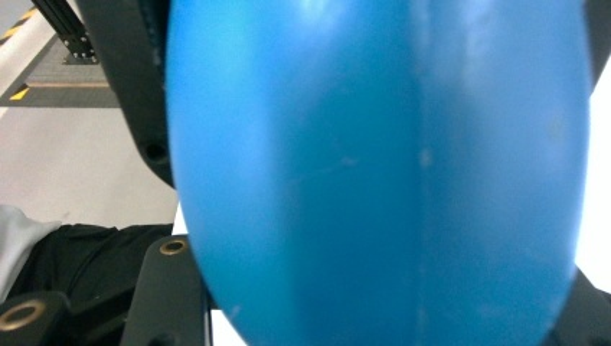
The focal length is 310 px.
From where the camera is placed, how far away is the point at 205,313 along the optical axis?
6.8 centimetres

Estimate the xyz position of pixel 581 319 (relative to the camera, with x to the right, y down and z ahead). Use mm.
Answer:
(57, 30, 65)

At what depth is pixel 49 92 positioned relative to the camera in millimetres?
1486

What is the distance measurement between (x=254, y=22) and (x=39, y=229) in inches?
18.75

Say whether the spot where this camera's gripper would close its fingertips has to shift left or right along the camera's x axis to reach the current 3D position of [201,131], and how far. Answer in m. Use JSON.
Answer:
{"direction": "left", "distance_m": 0.026}

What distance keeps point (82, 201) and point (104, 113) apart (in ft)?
1.473

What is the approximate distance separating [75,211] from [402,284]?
137.2cm

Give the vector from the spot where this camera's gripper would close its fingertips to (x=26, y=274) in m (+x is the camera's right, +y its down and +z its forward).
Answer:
(-0.331, 0.111, 0.248)

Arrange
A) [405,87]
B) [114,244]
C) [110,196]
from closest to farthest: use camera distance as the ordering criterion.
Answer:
[405,87] < [114,244] < [110,196]

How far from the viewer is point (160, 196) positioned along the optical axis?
1.129m

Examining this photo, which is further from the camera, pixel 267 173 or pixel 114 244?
pixel 114 244

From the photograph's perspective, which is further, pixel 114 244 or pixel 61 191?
pixel 61 191

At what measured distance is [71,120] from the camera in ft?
4.524

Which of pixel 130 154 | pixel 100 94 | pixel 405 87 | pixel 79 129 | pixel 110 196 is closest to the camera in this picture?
pixel 405 87

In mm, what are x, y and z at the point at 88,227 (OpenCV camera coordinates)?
(-302, 76, 434)

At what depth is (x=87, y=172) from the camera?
1.215m

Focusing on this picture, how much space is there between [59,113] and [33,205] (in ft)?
1.577

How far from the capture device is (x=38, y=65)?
5.256 feet

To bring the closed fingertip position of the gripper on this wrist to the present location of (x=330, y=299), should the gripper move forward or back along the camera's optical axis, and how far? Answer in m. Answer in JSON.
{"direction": "back", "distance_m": 0.059}

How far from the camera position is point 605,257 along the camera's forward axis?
0.213 metres

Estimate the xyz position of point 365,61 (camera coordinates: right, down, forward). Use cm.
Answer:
(0.8, -1.6, 4.4)

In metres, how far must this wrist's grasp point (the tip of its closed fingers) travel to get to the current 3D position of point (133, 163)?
1.304

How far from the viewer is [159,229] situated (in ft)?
1.405

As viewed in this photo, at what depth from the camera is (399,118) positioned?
0.046 m

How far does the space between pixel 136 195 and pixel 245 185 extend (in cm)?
125.2

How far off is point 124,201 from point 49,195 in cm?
30.9
